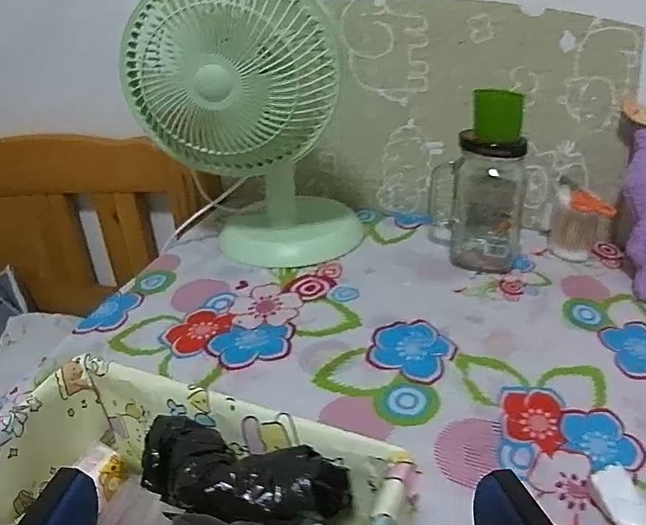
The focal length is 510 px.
Looking at this photo, what's the depth of the green fan at (x=231, y=90)?
=> 17.1 inches
Where in the image do you see the green lid, and how far from the camera (in inches)?
=> (x=497, y=116), 18.5 inches
I'd like the distance from the camera to the small swab jar.
=> 21.2 inches
What's the depth to the wooden headboard at (x=31, y=207)?
=> 33.5 inches
